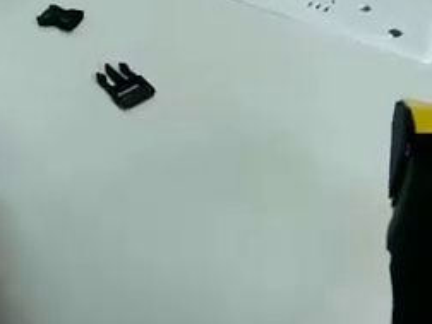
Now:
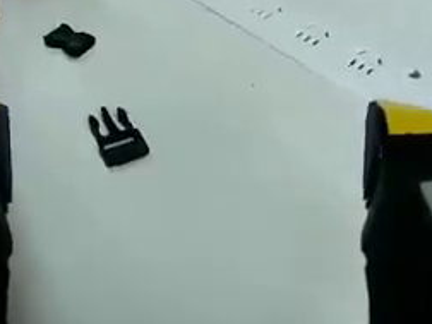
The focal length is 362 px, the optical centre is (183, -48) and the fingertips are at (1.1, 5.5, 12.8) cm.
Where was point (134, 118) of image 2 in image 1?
[134, 68]
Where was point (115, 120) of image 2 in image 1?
[120, 72]
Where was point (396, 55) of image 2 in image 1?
out of view
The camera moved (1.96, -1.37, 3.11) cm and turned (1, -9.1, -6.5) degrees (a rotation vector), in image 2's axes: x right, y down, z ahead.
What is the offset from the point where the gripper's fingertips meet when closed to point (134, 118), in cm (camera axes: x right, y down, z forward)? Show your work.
In image 1: (134, 68)
Lens distortion: too large to triangulate
Depth by eye: about 15.9 cm
Right of the camera: about -2.4 cm
Down from the camera: about 8.0 cm
Offset = (right, down, depth) - fingertips = (-2.4, 8.0, 15.9) - (1.1, 5.5, 12.8) = (-3.5, 2.5, 3.1) cm
Between the fingers? no
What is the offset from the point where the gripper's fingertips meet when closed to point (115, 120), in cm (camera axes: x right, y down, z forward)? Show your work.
In image 1: (120, 72)
Lens distortion: large, but it has little effect on this depth
Corrected for the turn = (120, 72) rotated by (-1, 9.1, 6.5) degrees = (164, 72)
Shift in x = 164 - 115 = 49 px
Pixels from centre = 164 - 183 = -19 px
Depth = (focal length * move right - pixels from centre * move ahead) / shift = (362 * 1.96 - (-19) * 3.11) / 49 = (709.52 - (-59.09)) / 49 = 768.61 / 49 = 15.7 cm
Right of the camera: about -3.2 cm
Down from the camera: about 8.0 cm
Offset = (right, down, depth) - fingertips = (-3.2, 8.0, 15.7) - (1.1, 5.5, 12.8) = (-4.3, 2.5, 2.9) cm
Between the fingers? no
